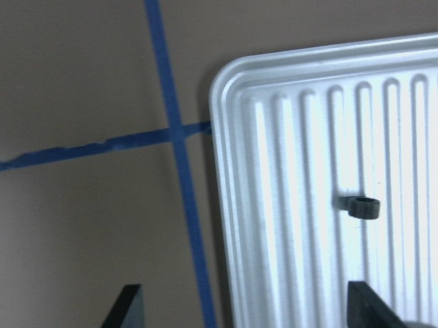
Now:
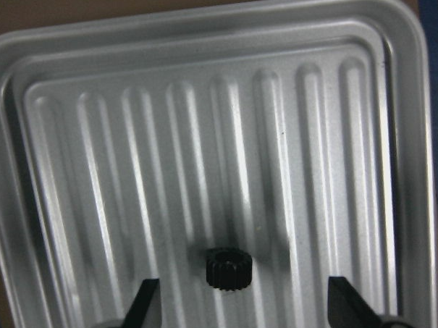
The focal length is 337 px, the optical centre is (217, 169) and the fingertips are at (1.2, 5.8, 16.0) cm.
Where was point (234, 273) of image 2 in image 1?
[373, 209]
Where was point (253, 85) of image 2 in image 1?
[383, 88]
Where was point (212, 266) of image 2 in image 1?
[357, 204]
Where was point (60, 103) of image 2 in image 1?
[257, 100]
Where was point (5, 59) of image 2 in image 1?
[233, 73]
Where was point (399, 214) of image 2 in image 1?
out of view
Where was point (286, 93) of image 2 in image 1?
[404, 93]
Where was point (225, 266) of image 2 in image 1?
[366, 204]
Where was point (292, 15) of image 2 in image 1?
[412, 45]
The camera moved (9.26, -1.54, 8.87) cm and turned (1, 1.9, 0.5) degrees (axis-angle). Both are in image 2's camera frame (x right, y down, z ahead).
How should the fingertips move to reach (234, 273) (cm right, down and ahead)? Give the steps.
In image 1: (373, 209)
Lens distortion: small
With the camera's turn undone = (373, 209) rotated by (-1, -1.9, -0.5) degrees = (360, 213)
Parallax in x = 360 - 234 = 126 px
Pixels from centre = 360 - 217 = 143 px
Depth = (focal length * move right - pixels from centre * move ahead) / parallax = (337 * 9.26 - 143 * 8.87) / 126 = (3120.62 - 1268.41) / 126 = 1852.21 / 126 = 14.7 cm
Right of the camera = (x - centre x) * depth / focal length = (234 - 217) * 14.7 / 337 = 0.7 cm
Down from the camera = (y - centre y) * depth / focal length = (273 - 169) * 14.7 / 337 = 4.5 cm
From the fingertips = (right, down, depth) - fingertips = (0.7, 4.5, 14.7) - (1.2, 5.8, 16.0) = (-0.5, -1.3, -1.3) cm
Would closing now pinch that exact spot? maybe
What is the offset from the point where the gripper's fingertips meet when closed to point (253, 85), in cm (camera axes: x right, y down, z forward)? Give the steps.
In image 1: (383, 88)
Lens distortion: small
With the camera's turn undone = (383, 88) rotated by (-1, -1.9, -0.5) degrees = (368, 94)
Parallax in x = 368 - 253 = 115 px
Pixels from centre = 368 - 217 = 151 px
Depth = (focal length * move right - pixels from centre * move ahead) / parallax = (337 * 9.26 - 151 * 8.87) / 115 = (3120.62 - 1339.37) / 115 = 1781.25 / 115 = 15.5 cm
Right of the camera = (x - centre x) * depth / focal length = (253 - 217) * 15.5 / 337 = 1.7 cm
Down from the camera = (y - centre y) * depth / focal length = (85 - 169) * 15.5 / 337 = -3.9 cm
From the fingertips = (right, down, depth) - fingertips = (1.7, -3.9, 15.5) - (1.2, 5.8, 16.0) = (0.5, -9.7, -0.5) cm
Would closing now pinch that exact spot? no
